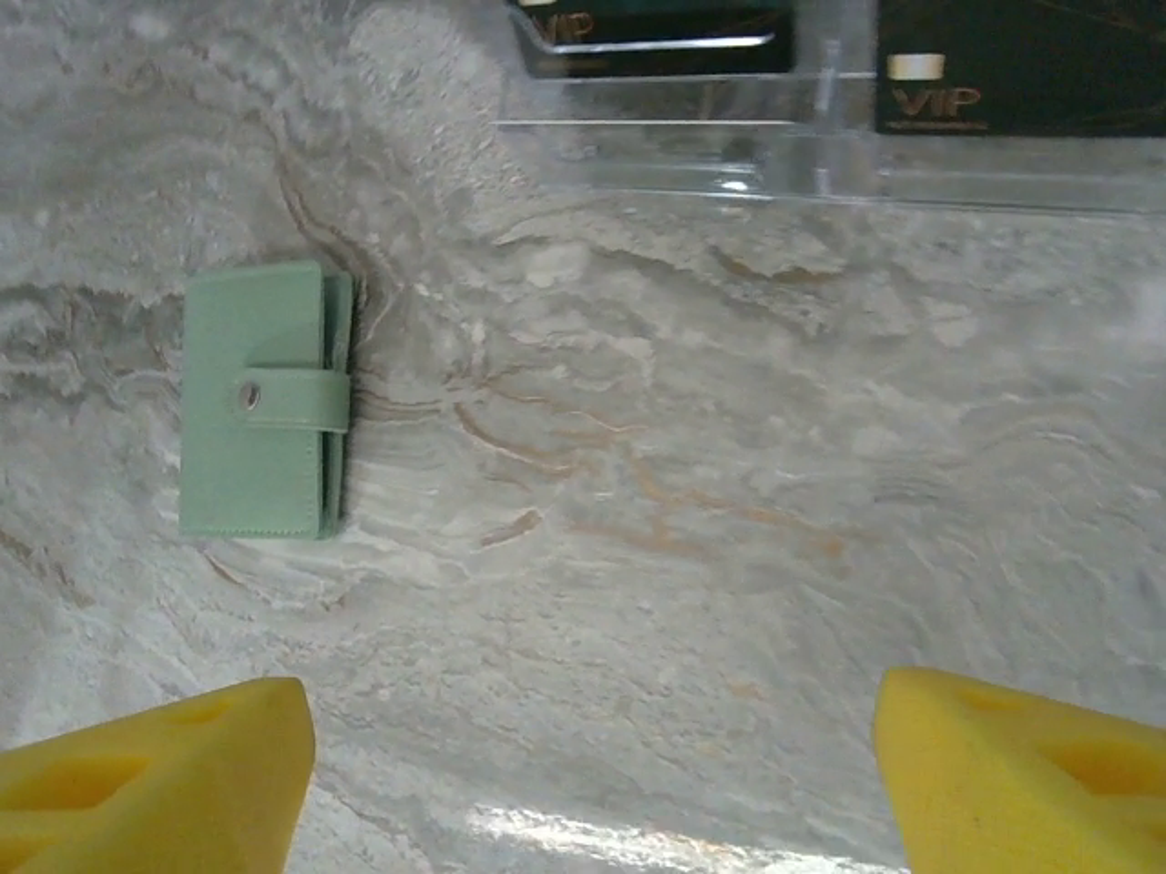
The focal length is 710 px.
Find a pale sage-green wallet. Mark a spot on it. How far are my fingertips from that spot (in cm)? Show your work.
Where the fingertips would meet: at (593, 707), depth ~ 9.3 cm
Pale sage-green wallet: at (268, 328), depth ~ 26.8 cm
Ahead = object depth - fingertip depth = 26.8 - 9.3 = 17.5 cm
Right of the fingertips ~ -12.1 cm
Down from the fingertips ~ -7.7 cm
Straight-line distance = sqrt(ahead**2 + right**2 + down**2) = sqrt(17.5**2 + (-12.1)**2 + (-7.7)**2) = 22.6 cm
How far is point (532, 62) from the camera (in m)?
0.222
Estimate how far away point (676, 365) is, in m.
0.225
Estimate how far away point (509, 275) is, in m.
0.253
